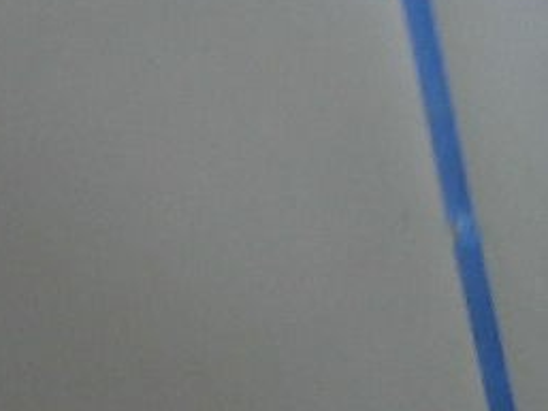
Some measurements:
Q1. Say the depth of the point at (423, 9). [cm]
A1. 35.0 cm from the camera.

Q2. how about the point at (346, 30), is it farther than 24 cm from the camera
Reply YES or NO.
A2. YES.

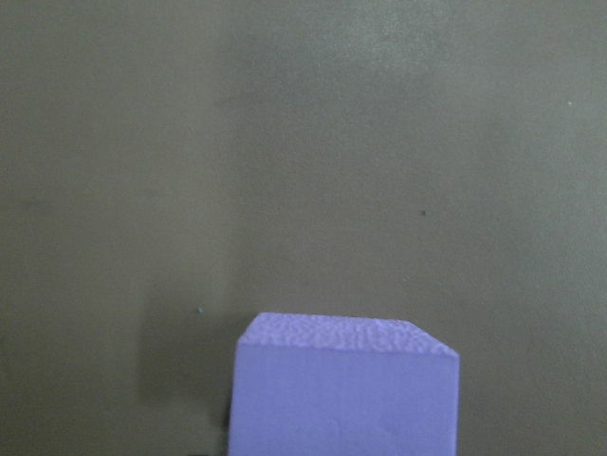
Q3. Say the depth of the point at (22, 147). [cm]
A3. 18.5 cm from the camera.

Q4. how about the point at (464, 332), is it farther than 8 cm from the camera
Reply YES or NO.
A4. YES.

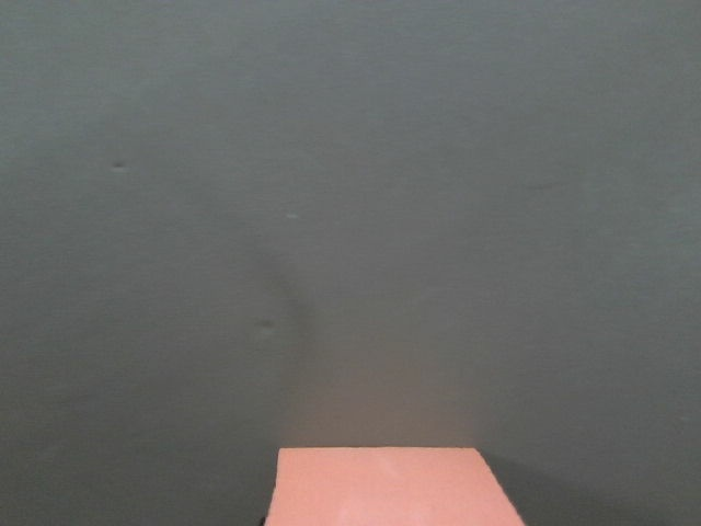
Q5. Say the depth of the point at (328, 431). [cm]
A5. 16.0 cm from the camera.

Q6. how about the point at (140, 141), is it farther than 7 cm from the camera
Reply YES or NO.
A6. YES.

